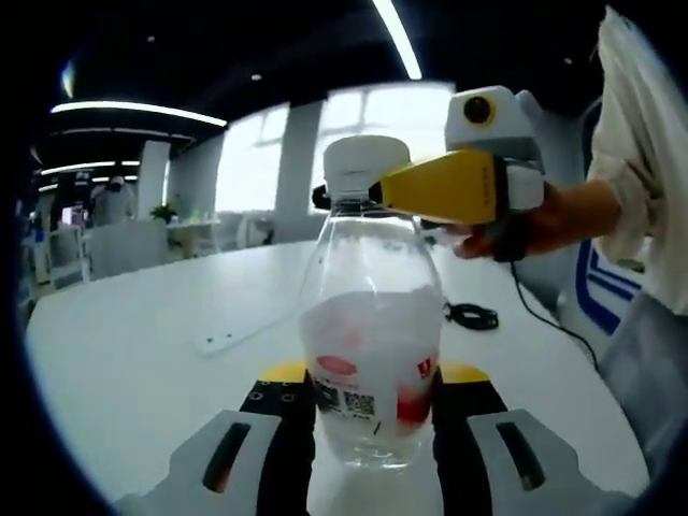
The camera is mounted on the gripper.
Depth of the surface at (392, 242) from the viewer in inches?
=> 3.0 inches
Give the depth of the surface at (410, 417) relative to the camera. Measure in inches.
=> 3.2 inches
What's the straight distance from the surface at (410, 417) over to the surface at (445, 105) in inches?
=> 115.8 inches
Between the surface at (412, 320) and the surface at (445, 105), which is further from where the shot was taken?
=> The surface at (445, 105)
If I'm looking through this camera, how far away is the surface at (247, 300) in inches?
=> 16.7 inches
